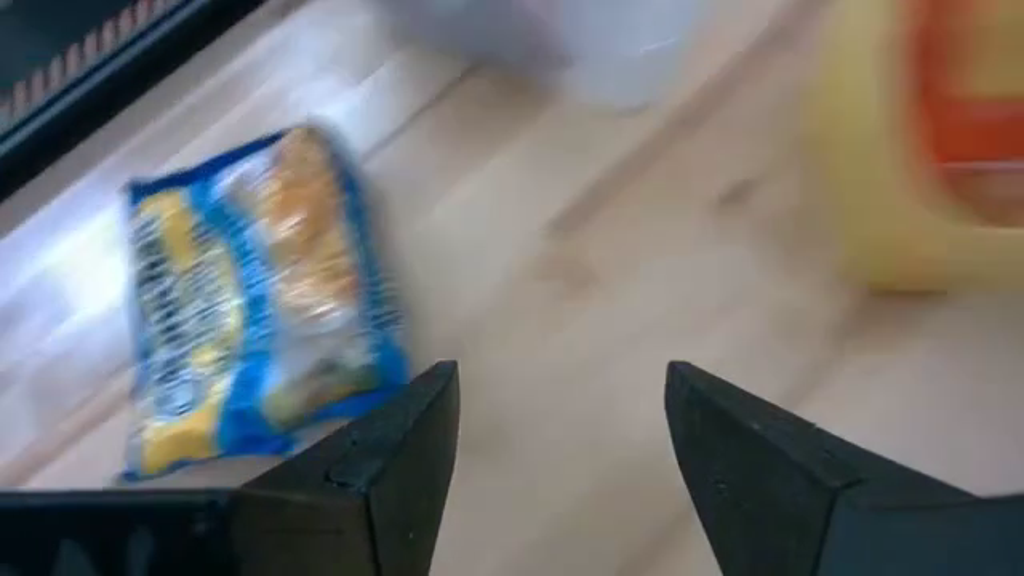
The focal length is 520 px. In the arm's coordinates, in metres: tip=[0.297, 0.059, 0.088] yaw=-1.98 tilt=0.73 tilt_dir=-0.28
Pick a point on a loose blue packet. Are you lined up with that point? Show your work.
Loose blue packet: at (256, 296)
Going straight down, the gripper lands at: (573, 432)
Gap right in the picture ≈ -0.125 m
Gap up in the picture ≈ 0.053 m
Picture right, in the arm's axes = (cos(yaw), sin(yaw)) = (cos(-1.98), sin(-1.98)) = (-0.398, -0.917)
Picture up, in the arm's axes = (-sin(yaw), cos(yaw)) = (0.917, -0.398)
Move = gap right · picture right + gap up · picture up = -0.125 · (-0.398, -0.917) + 0.053 · (0.917, -0.398) = (0.098, 0.094) m
Goal = tip + move = (0.297, 0.059) + (0.098, 0.094) = (0.395, 0.153) m
Distance to move = √(0.098² + 0.094²) = 0.136 m
Lined up (within 0.02 m)? 0.136 ≥ 0.02, so no
